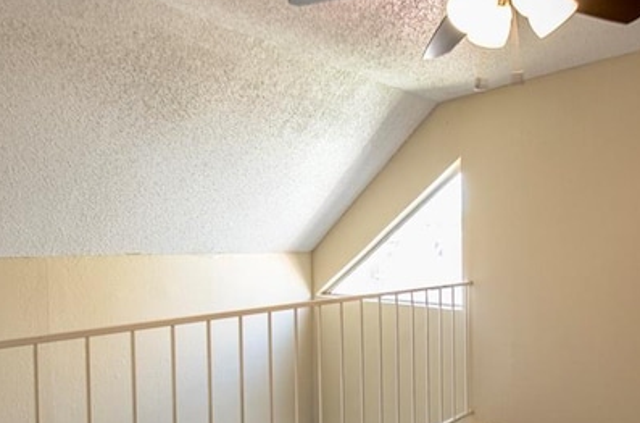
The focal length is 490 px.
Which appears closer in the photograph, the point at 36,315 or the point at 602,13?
the point at 602,13

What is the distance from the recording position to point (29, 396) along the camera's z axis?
107 inches

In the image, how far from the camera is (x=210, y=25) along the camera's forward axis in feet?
7.07

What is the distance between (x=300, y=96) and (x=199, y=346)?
195cm

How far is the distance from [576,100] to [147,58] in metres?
2.21

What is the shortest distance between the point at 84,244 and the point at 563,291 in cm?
274

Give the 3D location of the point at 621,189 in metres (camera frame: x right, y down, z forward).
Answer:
(1.54, -0.11, 2.53)

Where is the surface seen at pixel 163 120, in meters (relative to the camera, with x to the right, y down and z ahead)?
(-0.78, -0.45, 2.45)

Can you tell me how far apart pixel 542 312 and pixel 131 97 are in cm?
245

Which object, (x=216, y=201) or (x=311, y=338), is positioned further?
(x=311, y=338)

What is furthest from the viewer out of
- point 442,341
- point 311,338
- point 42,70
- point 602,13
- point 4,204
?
point 311,338

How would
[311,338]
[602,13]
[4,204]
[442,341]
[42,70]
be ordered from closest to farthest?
1. [602,13]
2. [42,70]
3. [4,204]
4. [442,341]
5. [311,338]

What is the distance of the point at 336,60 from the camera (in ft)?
8.51

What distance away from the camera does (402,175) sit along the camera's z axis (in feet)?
11.6

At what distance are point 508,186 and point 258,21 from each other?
68.3 inches

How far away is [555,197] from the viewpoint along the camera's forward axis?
276cm

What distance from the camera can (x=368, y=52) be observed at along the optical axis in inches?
97.4

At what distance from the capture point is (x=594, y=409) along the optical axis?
257 cm

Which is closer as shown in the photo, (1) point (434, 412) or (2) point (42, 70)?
(2) point (42, 70)

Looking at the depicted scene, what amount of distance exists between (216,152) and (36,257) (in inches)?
46.4

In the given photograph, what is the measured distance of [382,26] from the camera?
2.18 m

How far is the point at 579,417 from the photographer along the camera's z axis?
8.58 feet

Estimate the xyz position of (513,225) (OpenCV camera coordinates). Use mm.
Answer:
(1144, 84, 2919)
